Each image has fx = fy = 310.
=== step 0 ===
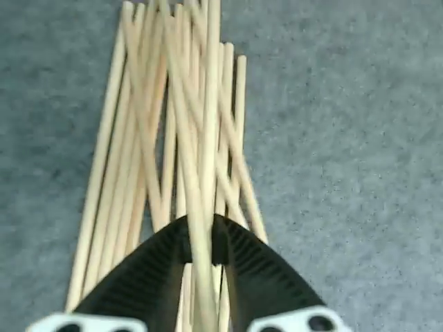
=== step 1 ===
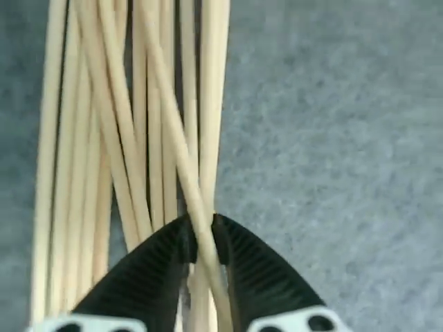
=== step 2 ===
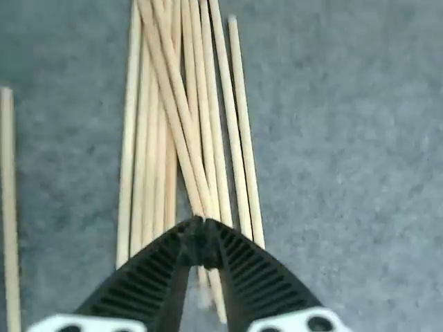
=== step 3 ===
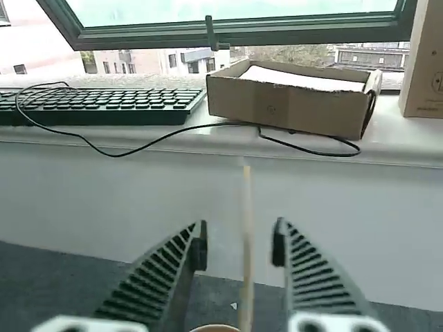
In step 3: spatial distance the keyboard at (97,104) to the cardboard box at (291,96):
11 inches.
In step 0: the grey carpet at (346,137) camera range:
8 inches.
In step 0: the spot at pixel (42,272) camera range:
6 inches.
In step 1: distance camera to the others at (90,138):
5 inches.
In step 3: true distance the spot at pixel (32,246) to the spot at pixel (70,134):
12 inches.
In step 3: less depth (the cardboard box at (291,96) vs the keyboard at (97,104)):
The cardboard box.
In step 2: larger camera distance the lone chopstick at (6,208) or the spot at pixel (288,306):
The lone chopstick at (6,208).
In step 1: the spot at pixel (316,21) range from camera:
6 inches.
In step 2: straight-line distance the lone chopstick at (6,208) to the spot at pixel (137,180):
3 inches.
